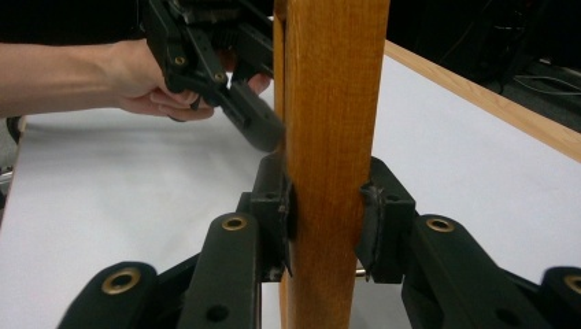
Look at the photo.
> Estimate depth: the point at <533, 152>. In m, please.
about 0.303 m
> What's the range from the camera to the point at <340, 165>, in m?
about 0.081 m
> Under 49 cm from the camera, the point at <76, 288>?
yes
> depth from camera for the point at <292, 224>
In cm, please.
about 8.8 cm
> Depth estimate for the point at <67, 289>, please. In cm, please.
about 20.7 cm
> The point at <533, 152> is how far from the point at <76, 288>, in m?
about 0.425 m
